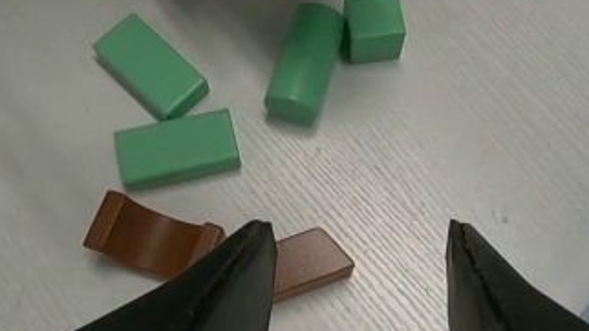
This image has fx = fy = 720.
<question>Moving the brown block near column 143, row 240 only sideways to close the gap with the green cube near column 375, row 22, does it go left or right?</question>
<answer>right</answer>
<question>Which direction, right or left, in the camera's frame, would you tell someone to slide the gripper so it sits level with the green rectangular block near column 143, row 63 side to side?</question>
<answer>left</answer>
<question>Which is horizontally closer to the image's right edge, the green cube near column 375, row 22 or the brown block near column 143, row 240?</question>
<answer>the green cube</answer>
<question>A speaker who always confuses left and right asks for 'the right one' of the green cylinder near column 310, row 50 and the green rectangular block near column 143, row 63 in this picture. Which do they actually want, the green rectangular block near column 143, row 63 or the green cylinder near column 310, row 50?</question>
<answer>the green rectangular block</answer>
